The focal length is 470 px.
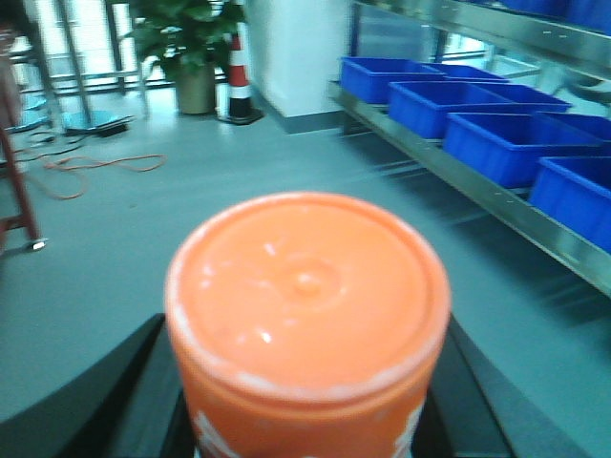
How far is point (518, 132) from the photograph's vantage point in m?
2.091

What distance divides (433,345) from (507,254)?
6.366 ft

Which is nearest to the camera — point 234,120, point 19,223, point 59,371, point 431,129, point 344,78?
point 59,371

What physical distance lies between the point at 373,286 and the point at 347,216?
0.057ft

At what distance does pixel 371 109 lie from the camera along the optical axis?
2.390 metres

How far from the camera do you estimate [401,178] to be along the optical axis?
2.353 m

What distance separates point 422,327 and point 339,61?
2.779 metres

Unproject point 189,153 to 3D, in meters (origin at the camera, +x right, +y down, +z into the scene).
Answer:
(-0.564, -0.304, 2.546)

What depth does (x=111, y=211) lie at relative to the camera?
6.659 feet

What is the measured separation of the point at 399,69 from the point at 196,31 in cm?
116.4

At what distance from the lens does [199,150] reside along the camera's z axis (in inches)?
101.30

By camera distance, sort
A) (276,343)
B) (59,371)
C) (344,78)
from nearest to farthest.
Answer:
(276,343) → (59,371) → (344,78)

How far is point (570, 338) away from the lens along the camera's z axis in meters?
1.493

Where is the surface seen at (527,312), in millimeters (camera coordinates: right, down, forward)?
(766, 338, 1580)

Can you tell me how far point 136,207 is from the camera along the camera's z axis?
2.066 m

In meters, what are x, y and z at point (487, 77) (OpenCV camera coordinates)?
(1.031, -0.709, 2.565)

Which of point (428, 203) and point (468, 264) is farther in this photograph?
point (428, 203)

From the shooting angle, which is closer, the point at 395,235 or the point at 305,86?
the point at 395,235

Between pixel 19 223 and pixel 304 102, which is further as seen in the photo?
pixel 304 102

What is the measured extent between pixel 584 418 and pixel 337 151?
5.569 feet

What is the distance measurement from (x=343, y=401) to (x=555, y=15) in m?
1.907

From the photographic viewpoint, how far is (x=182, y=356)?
0.079 m

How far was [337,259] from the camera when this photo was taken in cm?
9.0
